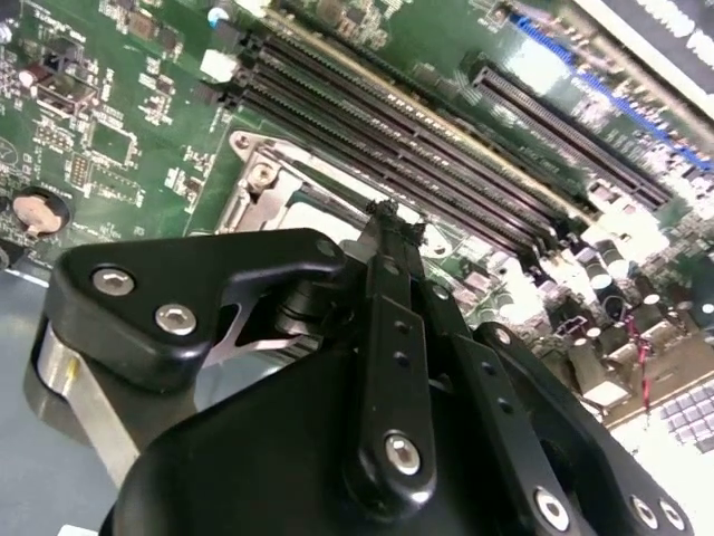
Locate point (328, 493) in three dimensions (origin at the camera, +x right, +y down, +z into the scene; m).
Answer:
(-0.004, 0.031, 0.060)

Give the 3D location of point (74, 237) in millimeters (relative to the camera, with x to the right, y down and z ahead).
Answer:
(-133, -13, 207)

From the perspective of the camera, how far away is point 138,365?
67 millimetres

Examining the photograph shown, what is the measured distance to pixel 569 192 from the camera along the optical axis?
0.174 m

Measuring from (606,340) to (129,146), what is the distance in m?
0.232

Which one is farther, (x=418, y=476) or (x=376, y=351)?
(x=376, y=351)

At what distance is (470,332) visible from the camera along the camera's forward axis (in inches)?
4.42

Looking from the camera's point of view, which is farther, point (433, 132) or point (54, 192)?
point (54, 192)

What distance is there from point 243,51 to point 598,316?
0.192 m

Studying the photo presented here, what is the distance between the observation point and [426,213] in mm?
185

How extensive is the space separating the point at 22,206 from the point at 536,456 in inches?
8.57

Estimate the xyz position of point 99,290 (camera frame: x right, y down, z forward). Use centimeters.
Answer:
(-4.0, 0.4, 6.9)

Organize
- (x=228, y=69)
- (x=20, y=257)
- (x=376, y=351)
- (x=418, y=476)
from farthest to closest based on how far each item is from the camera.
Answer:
(x=20, y=257)
(x=228, y=69)
(x=376, y=351)
(x=418, y=476)

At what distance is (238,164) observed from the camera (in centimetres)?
17.7

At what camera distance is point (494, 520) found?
6.6 cm

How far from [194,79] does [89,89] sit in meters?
0.041

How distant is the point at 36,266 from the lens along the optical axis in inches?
8.67

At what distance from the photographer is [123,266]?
0.248ft

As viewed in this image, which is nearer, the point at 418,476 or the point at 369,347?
the point at 418,476

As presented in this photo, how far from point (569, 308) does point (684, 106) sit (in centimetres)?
13.9

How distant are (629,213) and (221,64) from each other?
163 millimetres

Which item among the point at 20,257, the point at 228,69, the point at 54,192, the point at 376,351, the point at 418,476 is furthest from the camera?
the point at 20,257

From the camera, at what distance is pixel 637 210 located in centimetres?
17.6
